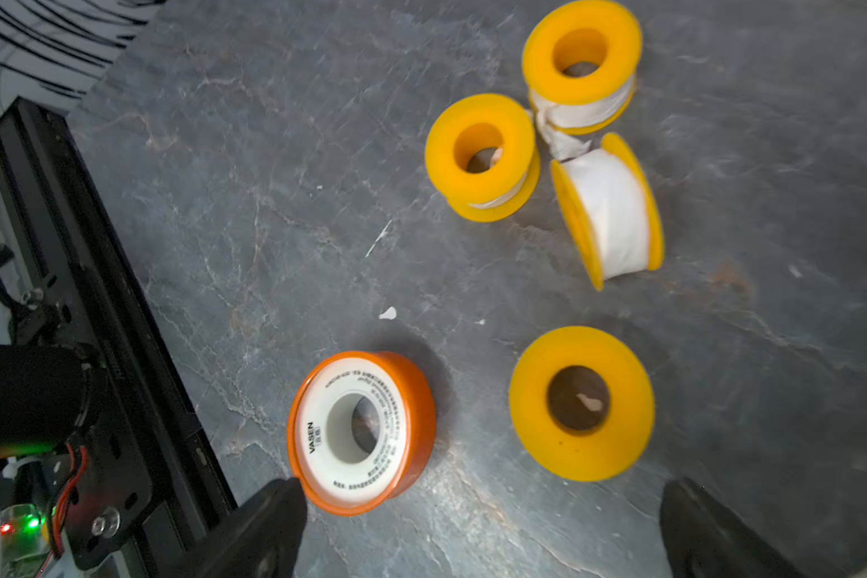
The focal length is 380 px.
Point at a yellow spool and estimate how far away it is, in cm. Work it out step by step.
Pixel: (598, 453)
Edges: (514, 426), (649, 381)
Size in pixels = sqrt((649 - 514)^2 + (426 - 381)^2) = 142 px
Real size ≈ 5.7 cm
Depth = focal length * real size / size in pixels = 380 * 5.7 / 142 = 15.3 cm
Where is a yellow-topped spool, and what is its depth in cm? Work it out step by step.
Pixel: (590, 30)
Edges: (523, 54), (634, 75)
Size in pixels = sqrt((634 - 523)^2 + (75 - 54)^2) = 113 px
Real size ≈ 5.7 cm
Depth = focal length * real size / size in pixels = 380 * 5.7 / 113 = 19.2 cm
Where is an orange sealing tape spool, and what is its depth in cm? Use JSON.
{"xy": [352, 479], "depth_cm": 17.8}
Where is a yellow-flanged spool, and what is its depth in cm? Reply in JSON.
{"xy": [594, 226], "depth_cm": 14.3}
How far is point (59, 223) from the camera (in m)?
0.315
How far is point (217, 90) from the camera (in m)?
0.296
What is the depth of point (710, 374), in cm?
16.7
